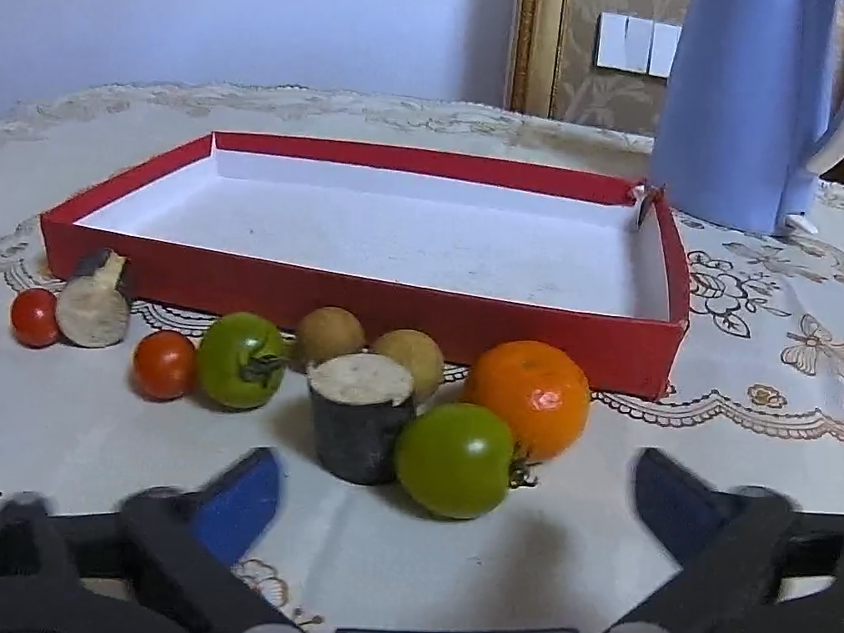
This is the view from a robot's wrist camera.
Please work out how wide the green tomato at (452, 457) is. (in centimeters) ~3.3cm
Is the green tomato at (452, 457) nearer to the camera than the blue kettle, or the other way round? the green tomato
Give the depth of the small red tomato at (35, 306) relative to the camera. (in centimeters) ~23.1cm
